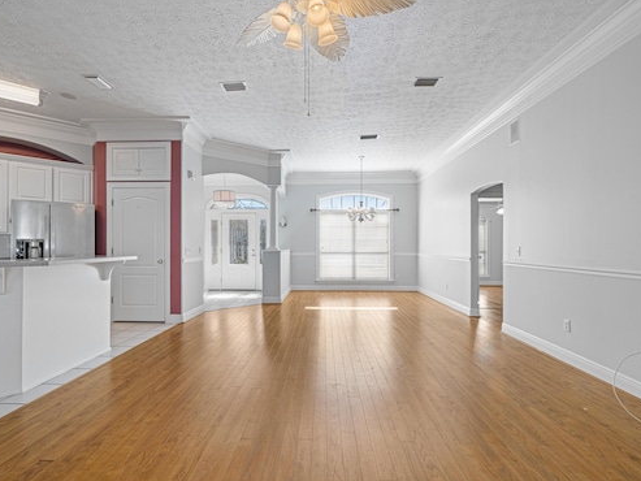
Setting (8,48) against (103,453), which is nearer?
(103,453)

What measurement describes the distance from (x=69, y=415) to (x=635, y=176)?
4450 mm

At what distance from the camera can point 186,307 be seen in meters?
6.34

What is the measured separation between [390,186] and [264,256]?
4.12 metres

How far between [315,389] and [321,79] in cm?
324

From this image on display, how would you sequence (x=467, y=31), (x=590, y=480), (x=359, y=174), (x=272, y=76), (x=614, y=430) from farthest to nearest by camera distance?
1. (x=359, y=174)
2. (x=272, y=76)
3. (x=467, y=31)
4. (x=614, y=430)
5. (x=590, y=480)

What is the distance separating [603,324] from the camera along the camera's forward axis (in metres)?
3.55

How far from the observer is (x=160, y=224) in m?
6.08

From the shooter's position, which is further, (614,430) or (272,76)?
(272,76)

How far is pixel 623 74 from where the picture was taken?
131 inches

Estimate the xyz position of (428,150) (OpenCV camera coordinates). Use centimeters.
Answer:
(209, -176, 806)

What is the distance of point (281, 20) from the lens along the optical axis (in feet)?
7.04

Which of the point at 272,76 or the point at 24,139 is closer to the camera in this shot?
the point at 272,76

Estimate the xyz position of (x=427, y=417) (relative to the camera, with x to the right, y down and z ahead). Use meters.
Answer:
(0.71, 1.18, 2.76)

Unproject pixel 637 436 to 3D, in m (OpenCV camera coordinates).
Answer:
(1.88, 1.16, 2.49)

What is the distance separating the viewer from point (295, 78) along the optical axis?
4.57 m

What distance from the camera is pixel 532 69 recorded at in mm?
4310

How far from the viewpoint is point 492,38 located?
3703 millimetres

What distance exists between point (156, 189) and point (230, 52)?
9.35 feet

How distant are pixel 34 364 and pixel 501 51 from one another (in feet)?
16.2

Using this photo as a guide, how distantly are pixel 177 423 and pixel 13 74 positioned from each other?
14.0ft

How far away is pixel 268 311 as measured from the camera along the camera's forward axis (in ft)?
24.0

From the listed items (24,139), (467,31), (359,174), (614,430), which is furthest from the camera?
(359,174)
